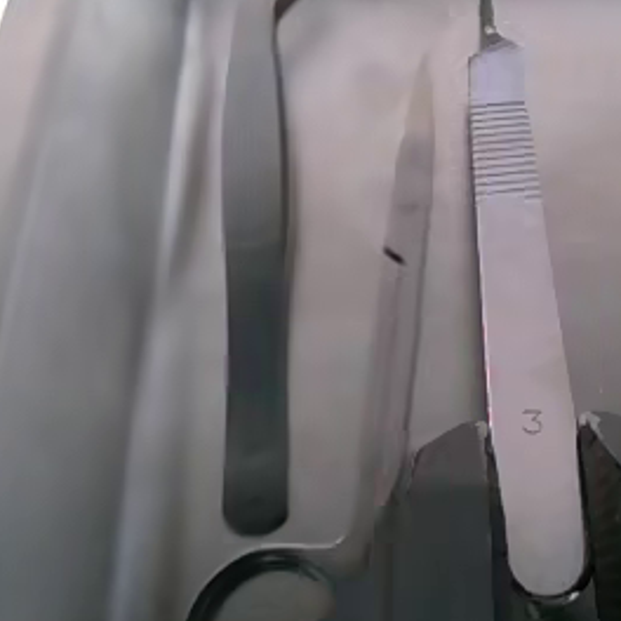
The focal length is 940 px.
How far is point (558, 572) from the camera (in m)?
0.089
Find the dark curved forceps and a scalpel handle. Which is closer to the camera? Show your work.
Dark curved forceps: at (252, 264), depth ≈ 13.4 cm
Scalpel handle: at (511, 297), depth ≈ 10.8 cm
Compare the depths: 10.8 < 13.4
Closer: scalpel handle
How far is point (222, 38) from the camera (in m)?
0.156
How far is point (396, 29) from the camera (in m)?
0.159
